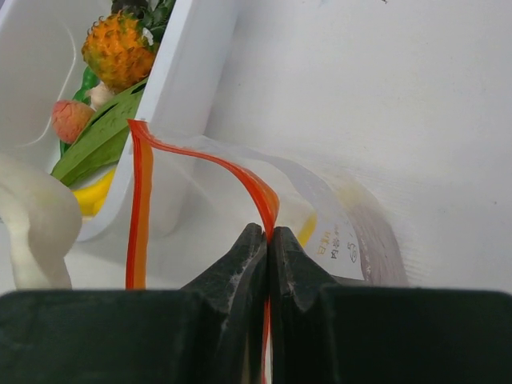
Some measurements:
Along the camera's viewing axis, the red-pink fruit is 49.2 cm out.
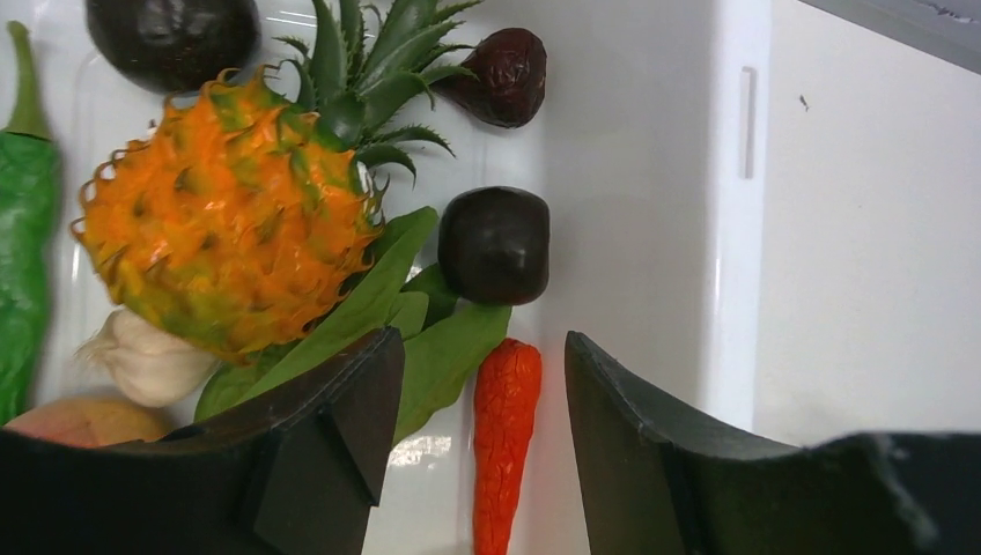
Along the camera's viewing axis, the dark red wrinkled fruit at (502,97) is 25.4 cm out.
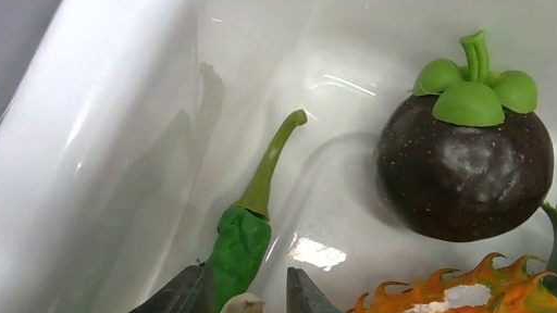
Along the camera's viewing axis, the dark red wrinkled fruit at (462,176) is 16.0 cm out.
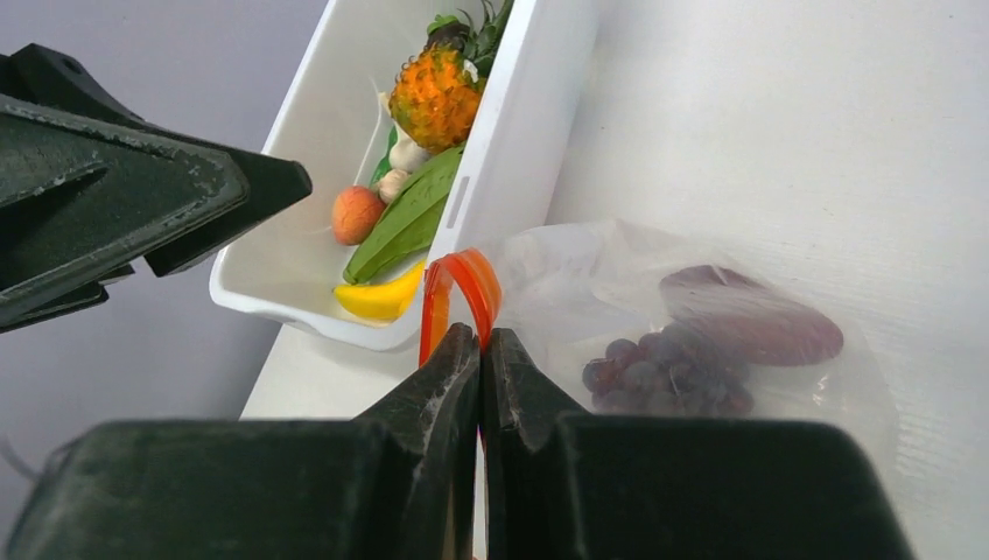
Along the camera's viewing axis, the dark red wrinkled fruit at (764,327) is 33.2 cm out.
